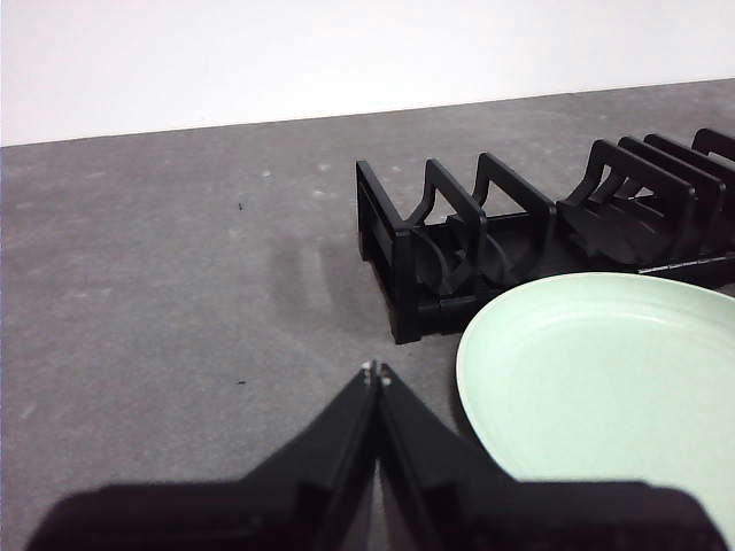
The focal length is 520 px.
Between the spot at 674,45 and the spot at 94,316, what's the distance? Use centimetres. Digits only.
88.2
Give the 3D distance separating the spot at 323,22 and the green plate at 609,392. Use centimetres. Digits only.
60.1
How much distance lies between the spot at 289,374 and the spot at 13,473, point to point? Use centimetres. Digits only.
14.0
How far apart are the spot at 10,442 and the spot at 222,256 in real space, point to point? Use centimetres. Digits only.
19.4
Camera-to-green plate at 609,392 range? Use centimetres. Digits only.
28.3
Would the spot at 13,473 be farther from the viewpoint than the spot at 323,22?
No.
